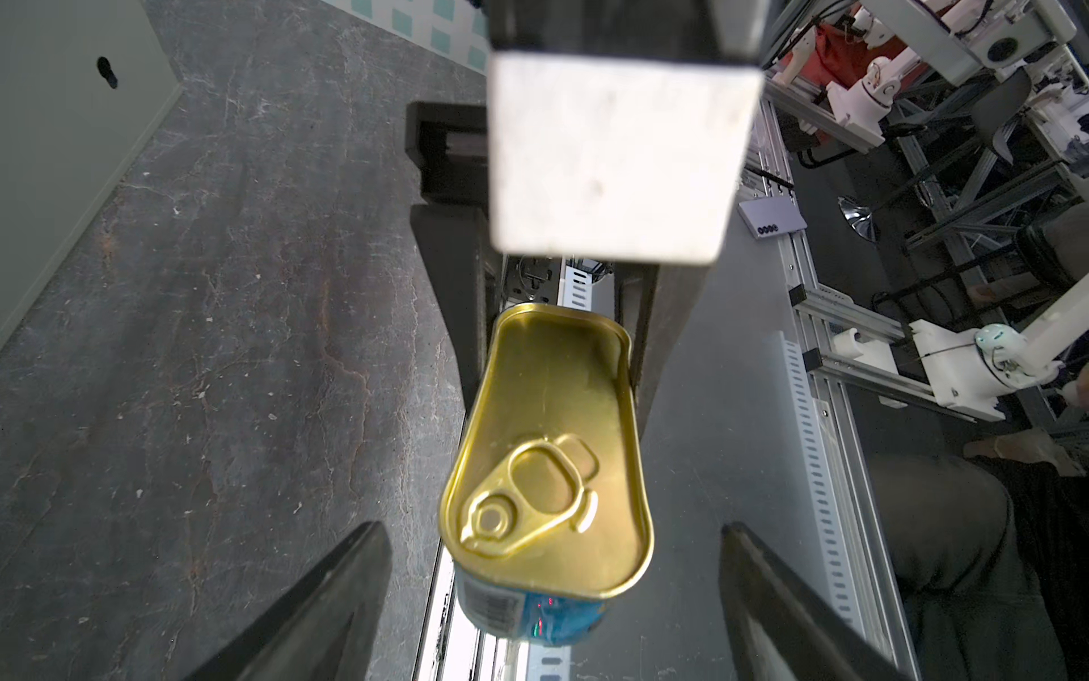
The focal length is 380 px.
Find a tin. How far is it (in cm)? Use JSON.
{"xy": [546, 530], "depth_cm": 9.6}
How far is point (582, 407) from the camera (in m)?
0.125
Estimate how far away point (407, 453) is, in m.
0.351
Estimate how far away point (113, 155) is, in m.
0.340
